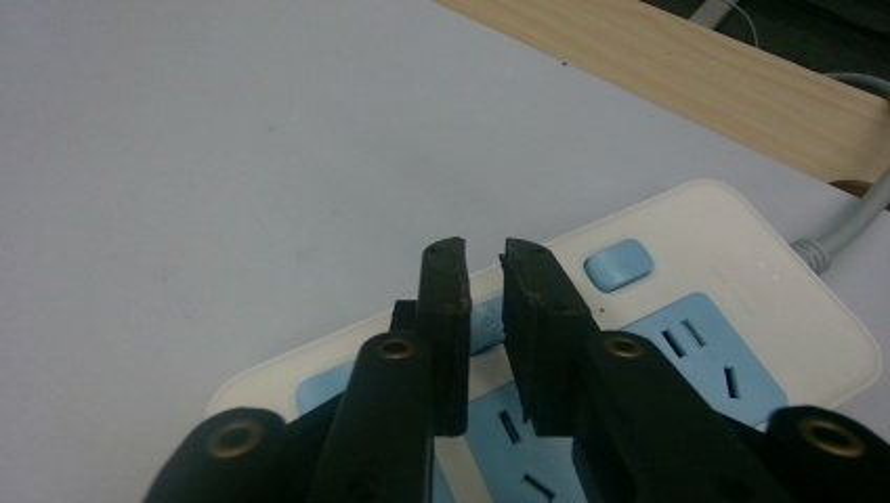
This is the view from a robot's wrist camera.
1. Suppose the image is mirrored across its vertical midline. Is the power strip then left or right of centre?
Left
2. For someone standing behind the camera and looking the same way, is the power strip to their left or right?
Right
